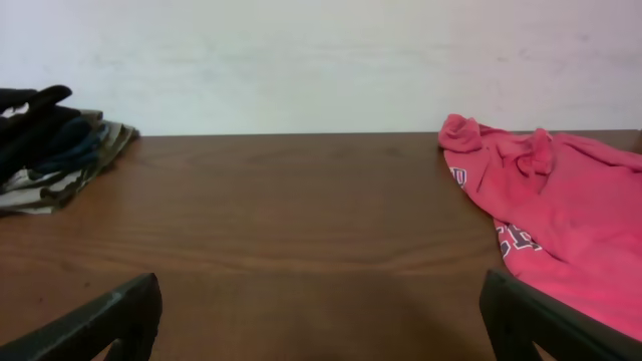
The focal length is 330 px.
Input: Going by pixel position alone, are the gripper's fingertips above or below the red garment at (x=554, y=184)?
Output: below
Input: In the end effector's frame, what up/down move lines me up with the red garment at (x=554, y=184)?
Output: down by 10.5 cm
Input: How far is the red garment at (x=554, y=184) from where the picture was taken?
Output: roughly 41.1 cm
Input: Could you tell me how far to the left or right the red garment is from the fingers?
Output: right by 29.9 cm
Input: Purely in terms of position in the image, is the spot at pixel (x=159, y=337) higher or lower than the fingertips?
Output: lower
